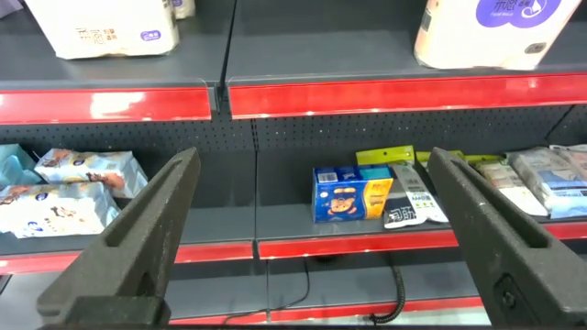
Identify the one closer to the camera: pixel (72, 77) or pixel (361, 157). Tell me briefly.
The closer one is pixel (72, 77).

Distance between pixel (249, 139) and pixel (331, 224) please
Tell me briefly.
It comes to 0.318 m.

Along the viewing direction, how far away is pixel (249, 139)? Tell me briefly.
That's 0.813 m.

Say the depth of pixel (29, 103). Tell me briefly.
Depth: 0.354 m.

